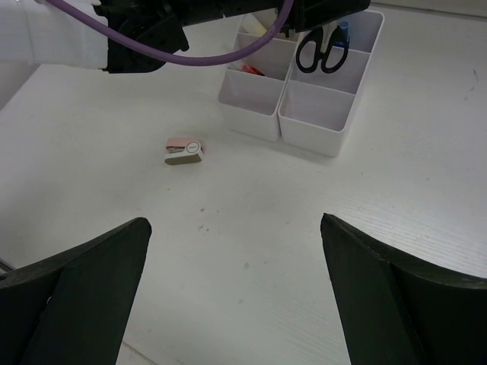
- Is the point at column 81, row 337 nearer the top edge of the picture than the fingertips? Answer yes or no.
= no
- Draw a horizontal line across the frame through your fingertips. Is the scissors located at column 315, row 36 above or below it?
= above
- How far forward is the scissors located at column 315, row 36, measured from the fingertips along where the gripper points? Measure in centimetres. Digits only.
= 28.2
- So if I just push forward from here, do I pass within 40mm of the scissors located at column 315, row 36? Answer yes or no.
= no
